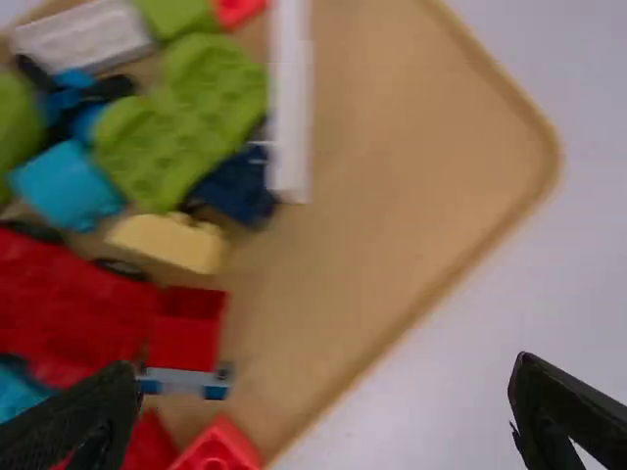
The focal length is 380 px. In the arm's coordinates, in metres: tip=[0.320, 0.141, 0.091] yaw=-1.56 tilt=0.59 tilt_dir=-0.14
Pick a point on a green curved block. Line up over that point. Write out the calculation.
Green curved block: at (21, 121)
Where the gripper would land: (301, 327)
Error right in the picture ≈ -0.130 m
Error up in the picture ≈ 0.096 m
Picture right, in the arm's axes = (cos(yaw), sin(yaw)) = (cos(-1.56), sin(-1.56)) = (0.011, -1.000)
Picture up, in the arm's axes = (-sin(yaw), cos(yaw)) = (1.000, 0.011)
Move = error right × picture right + error up × picture up = -0.130 × (0.011, -1.000) + 0.096 × (1.000, 0.011) = (0.095, 0.131) m
Target = tip + move = (0.320, 0.141) + (0.095, 0.131) = (0.415, 0.272) m
Length of the move = √(0.095² + 0.131²) = 0.162 m
Lined up already (within 0.02 m)? 0.162 ≥ 0.02, so no
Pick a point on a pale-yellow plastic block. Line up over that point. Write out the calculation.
Pale-yellow plastic block: at (170, 239)
Where the gripper would land: (301, 327)
Error right in the picture ≈ -0.064 m
Error up in the picture ≈ 0.045 m
Picture right, in the arm's axes = (cos(yaw), sin(yaw)) = (cos(-1.56), sin(-1.56)) = (0.011, -1.000)
Picture up, in the arm's axes = (-sin(yaw), cos(yaw)) = (1.000, 0.011)
Move = error right × picture right + error up × picture up = -0.064 × (0.011, -1.000) + 0.045 × (1.000, 0.011) = (0.044, 0.064) m
Target = tip + move = (0.320, 0.141) + (0.044, 0.064) = (0.364, 0.205) m
Length of the move = √(0.044² + 0.064²) = 0.078 m
Lined up already (within 0.02 m)? 0.078 ≥ 0.02, so no
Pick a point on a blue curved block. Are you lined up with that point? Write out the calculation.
Blue curved block: at (60, 183)
Where the gripper would land: (301, 327)
Error right in the picture ≈ -0.117 m
Error up in the picture ≈ 0.071 m
Picture right, in the arm's axes = (cos(yaw), sin(yaw)) = (cos(-1.56), sin(-1.56)) = (0.011, -1.000)
Picture up, in the arm's axes = (-sin(yaw), cos(yaw)) = (1.000, 0.011)
Move = error right × picture right + error up × picture up = -0.117 × (0.011, -1.000) + 0.071 × (1.000, 0.011) = (0.070, 0.118) m
Target = tip + move = (0.320, 0.141) + (0.070, 0.118) = (0.390, 0.259) m
Length of the move = √(0.070² + 0.118²) = 0.137 m
Lined up (within 0.02 m)? 0.137 ≥ 0.02, so no
